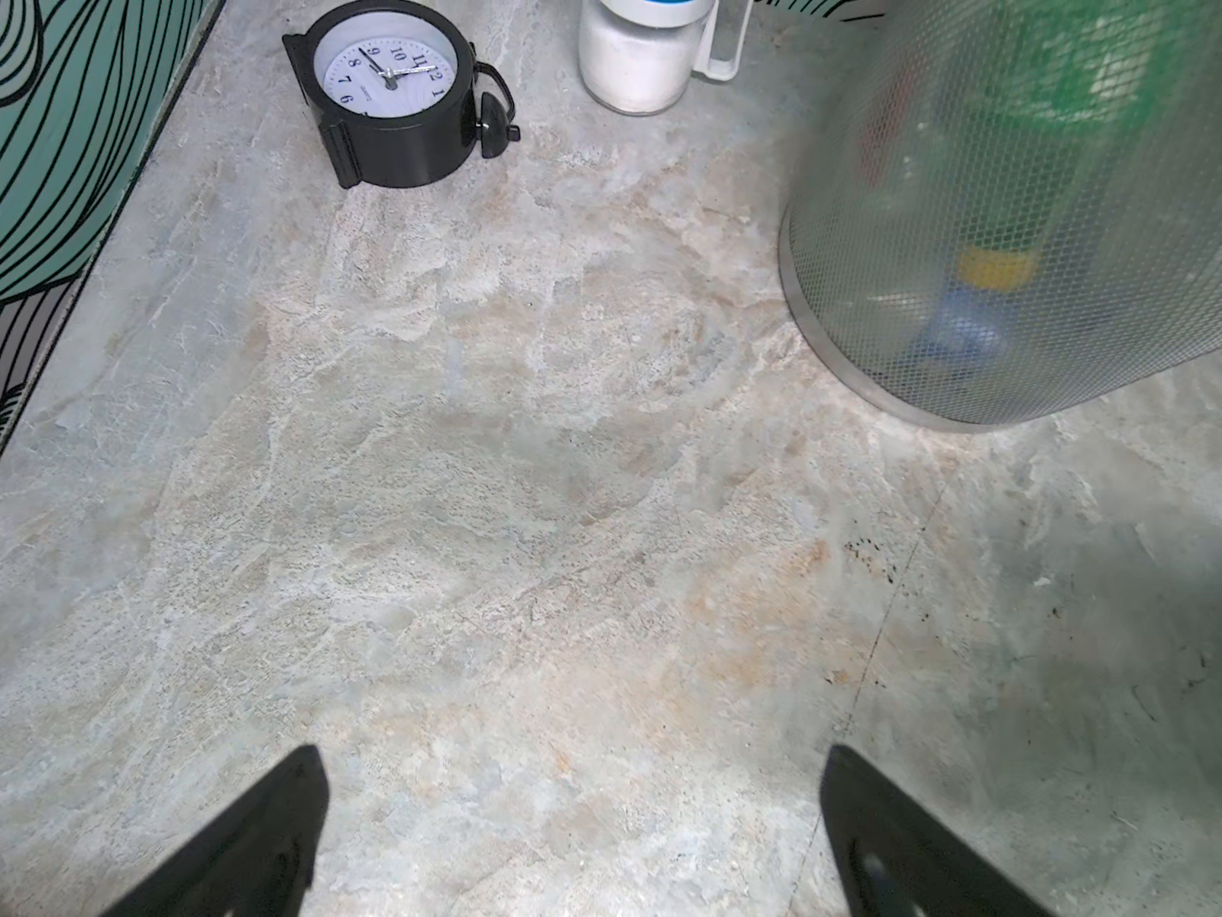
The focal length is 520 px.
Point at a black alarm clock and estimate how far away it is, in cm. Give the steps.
Pixel: (388, 68)
Edge pixels: (316, 122), (475, 57)
Size in pixels = sqrt((475 - 316)**2 + (122 - 57)**2) = 172 px
Real size ~ 10.6 cm
Depth = focal length * real size / size in pixels = 520 * 10.6 / 172 = 32.0 cm
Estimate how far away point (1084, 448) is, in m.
0.329
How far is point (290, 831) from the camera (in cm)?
8.0
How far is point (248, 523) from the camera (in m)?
0.268
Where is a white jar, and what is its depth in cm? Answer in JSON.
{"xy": [642, 40], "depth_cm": 32.8}
